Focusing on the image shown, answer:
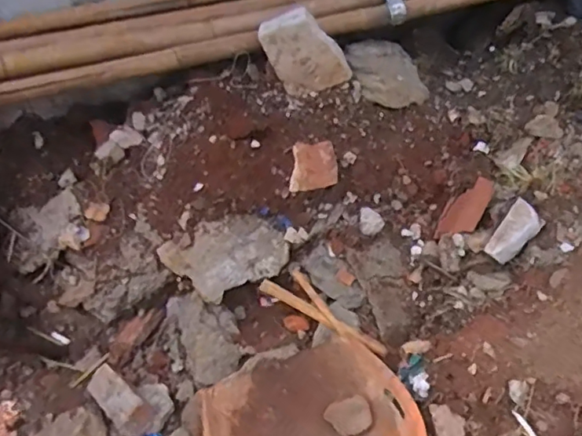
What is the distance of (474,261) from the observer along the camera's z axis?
135.8cm

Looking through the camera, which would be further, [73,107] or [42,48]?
[73,107]

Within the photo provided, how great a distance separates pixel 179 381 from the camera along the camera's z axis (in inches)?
55.26

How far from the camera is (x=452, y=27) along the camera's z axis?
183.5cm

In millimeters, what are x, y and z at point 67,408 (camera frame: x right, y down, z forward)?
(-562, 485, 1454)

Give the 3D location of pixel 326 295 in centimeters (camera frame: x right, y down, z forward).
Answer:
(9.0, 19.5, 139.6)

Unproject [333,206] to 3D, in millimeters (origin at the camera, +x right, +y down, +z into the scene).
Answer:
(111, -29, 1426)

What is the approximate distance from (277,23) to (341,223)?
531mm

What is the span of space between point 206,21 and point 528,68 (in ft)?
2.993

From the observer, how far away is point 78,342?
1516 millimetres

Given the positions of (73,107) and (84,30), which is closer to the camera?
(84,30)

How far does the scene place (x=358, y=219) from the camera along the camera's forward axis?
55.60 inches

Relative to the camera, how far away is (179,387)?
1.397 m

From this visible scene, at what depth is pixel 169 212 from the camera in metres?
1.424

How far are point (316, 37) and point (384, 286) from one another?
0.650m

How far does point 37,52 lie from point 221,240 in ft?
2.200

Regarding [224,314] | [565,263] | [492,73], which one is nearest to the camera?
[565,263]

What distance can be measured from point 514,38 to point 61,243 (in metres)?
1.460

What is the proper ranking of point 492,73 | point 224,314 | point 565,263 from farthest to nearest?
point 492,73
point 224,314
point 565,263

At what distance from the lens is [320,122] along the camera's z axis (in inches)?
56.25

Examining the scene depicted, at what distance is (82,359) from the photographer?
150.4 centimetres

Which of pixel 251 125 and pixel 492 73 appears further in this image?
pixel 492 73

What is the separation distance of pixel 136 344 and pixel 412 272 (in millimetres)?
744
